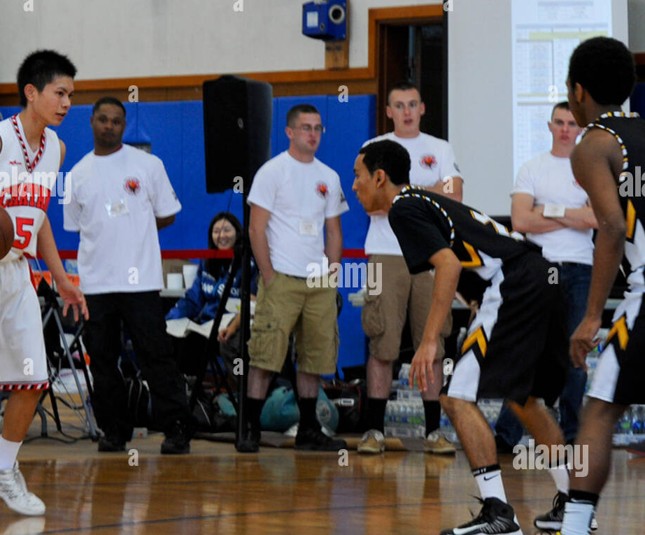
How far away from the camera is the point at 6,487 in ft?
35.7

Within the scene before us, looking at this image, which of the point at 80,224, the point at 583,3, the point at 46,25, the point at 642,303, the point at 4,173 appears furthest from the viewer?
the point at 46,25

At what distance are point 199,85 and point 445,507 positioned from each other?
540 inches

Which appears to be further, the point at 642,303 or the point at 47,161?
the point at 47,161

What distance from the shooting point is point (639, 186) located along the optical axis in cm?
811

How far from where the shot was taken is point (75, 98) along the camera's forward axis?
26.2 m

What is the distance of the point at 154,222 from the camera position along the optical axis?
16020 millimetres

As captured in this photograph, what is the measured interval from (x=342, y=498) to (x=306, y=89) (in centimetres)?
1208

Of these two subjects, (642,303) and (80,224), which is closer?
(642,303)

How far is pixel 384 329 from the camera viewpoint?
16465 mm

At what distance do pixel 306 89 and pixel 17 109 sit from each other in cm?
385

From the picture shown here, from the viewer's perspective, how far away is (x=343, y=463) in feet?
49.9

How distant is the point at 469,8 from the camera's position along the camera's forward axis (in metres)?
21.7

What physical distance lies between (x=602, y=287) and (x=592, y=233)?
7310 millimetres

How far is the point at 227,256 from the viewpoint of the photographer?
19.9m

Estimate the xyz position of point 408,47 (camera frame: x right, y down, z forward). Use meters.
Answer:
(0.78, -2.00, 23.63)

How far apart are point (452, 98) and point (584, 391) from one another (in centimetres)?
581

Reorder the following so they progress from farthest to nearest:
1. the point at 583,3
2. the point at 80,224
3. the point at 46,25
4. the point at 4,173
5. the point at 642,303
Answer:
the point at 46,25 → the point at 583,3 → the point at 80,224 → the point at 4,173 → the point at 642,303

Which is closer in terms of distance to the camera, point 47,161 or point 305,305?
point 47,161

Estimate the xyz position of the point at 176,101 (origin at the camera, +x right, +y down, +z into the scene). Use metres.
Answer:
(-1.41, -1.60, 25.18)

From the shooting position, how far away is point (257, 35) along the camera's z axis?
2450 centimetres

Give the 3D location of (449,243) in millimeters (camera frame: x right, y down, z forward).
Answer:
(482, -93, 9866)

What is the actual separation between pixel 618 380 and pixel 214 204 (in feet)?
55.5
